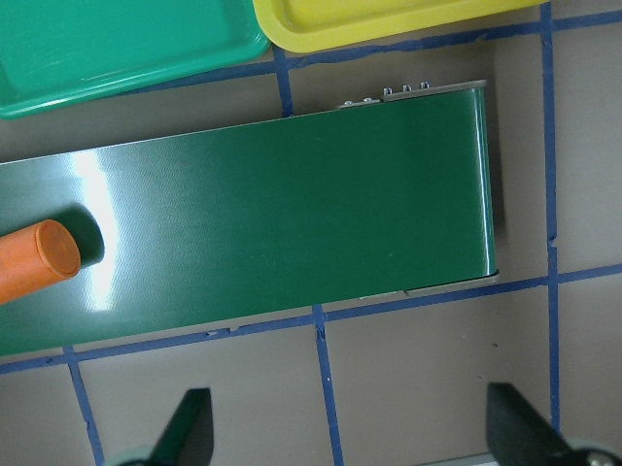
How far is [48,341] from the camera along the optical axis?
0.36 metres

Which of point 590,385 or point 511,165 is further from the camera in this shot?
point 590,385

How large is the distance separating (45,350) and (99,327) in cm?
11.8

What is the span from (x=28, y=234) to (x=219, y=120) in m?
0.17

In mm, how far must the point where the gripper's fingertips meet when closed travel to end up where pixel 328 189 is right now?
207

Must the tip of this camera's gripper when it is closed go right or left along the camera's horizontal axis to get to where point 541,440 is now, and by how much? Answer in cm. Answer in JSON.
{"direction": "right", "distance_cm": 4.5}

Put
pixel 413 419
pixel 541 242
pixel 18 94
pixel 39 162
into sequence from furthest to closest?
pixel 413 419
pixel 541 242
pixel 18 94
pixel 39 162

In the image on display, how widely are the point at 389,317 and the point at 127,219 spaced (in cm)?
25.9

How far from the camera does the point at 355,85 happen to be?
15.58 inches

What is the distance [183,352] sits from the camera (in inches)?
17.49

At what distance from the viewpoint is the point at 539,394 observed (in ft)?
1.58

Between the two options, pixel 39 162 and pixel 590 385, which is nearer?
pixel 39 162

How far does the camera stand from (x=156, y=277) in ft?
1.17

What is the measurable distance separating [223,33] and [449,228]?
246mm

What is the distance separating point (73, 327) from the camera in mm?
362

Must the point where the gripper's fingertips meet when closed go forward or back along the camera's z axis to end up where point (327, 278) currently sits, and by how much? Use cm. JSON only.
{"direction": "forward", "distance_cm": 20.1}

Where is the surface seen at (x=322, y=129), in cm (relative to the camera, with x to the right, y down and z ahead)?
(0.7, -7.7, 33.5)

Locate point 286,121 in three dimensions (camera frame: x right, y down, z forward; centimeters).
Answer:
(-2.0, -8.2, 33.2)

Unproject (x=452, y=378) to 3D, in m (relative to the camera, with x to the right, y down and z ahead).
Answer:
(0.145, 0.151, 0.470)

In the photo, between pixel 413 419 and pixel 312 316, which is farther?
pixel 413 419

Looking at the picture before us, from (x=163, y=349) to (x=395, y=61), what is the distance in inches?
13.56

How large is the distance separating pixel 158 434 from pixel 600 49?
1.839 ft

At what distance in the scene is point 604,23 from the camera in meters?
0.40

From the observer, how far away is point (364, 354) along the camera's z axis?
0.46 m

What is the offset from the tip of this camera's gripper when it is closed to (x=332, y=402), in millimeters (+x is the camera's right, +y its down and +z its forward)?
(9, 118, 308)

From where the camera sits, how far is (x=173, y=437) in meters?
0.12

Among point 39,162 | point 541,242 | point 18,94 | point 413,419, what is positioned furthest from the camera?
point 413,419
